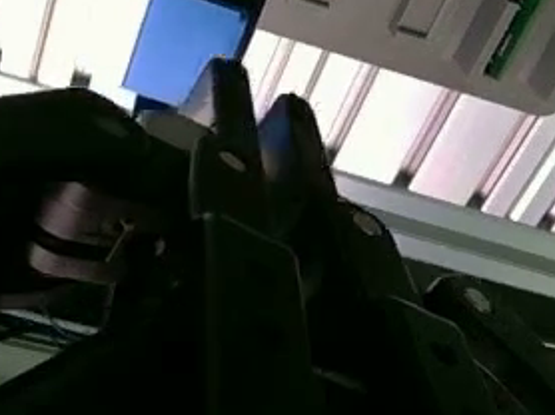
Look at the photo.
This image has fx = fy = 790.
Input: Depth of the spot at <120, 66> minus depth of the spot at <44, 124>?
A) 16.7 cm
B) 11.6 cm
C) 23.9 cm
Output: C
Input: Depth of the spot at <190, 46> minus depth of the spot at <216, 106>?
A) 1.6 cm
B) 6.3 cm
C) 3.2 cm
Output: C
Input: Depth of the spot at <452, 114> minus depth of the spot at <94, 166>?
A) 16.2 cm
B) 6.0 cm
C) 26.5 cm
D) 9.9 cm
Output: C
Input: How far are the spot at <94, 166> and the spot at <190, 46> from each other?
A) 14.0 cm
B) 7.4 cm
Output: B
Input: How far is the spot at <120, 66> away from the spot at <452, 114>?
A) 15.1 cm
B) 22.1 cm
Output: A
